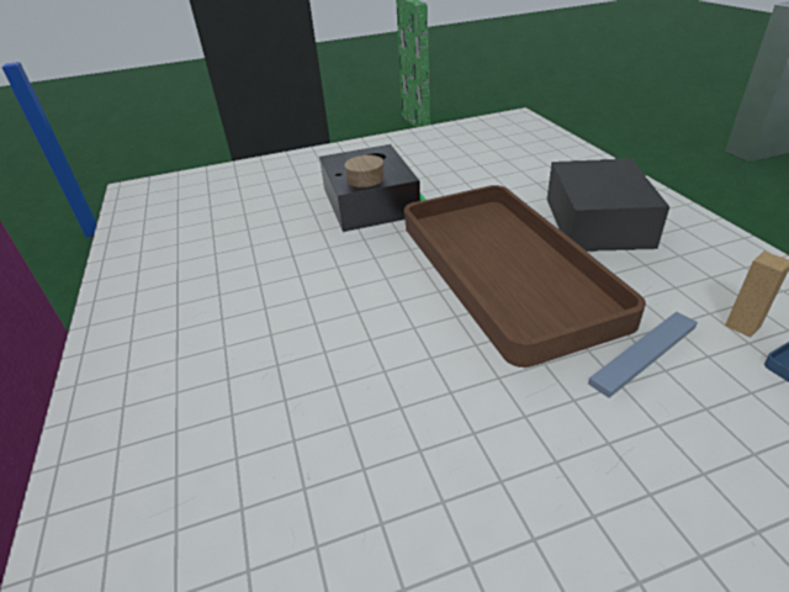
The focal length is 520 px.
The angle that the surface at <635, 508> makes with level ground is 0°.
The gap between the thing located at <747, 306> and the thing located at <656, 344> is 1.0 in.
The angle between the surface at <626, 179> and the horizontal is 0°.
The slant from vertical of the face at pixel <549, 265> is 90°.
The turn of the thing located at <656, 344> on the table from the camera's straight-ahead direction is 56°.
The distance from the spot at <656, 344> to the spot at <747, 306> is 3.2 in.
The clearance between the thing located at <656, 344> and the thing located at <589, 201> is 4.4 in.
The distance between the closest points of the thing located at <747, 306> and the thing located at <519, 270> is 2.8 in.
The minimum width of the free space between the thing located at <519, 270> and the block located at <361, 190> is 0.3 in.
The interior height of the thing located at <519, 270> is 0.8 in.
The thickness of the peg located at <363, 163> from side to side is 1.8 in.
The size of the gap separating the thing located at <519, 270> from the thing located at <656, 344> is 0.4 in.
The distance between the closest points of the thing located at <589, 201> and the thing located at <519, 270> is 0.4 in.
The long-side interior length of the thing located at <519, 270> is 10.1 in.
